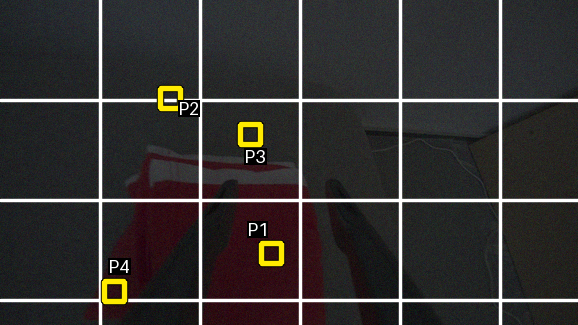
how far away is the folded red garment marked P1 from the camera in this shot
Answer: 18.2 centimeters
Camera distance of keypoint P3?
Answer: 25.8 centimeters
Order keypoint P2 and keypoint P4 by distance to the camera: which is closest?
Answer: keypoint P4
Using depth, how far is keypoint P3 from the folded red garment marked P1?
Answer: 13.5 centimeters
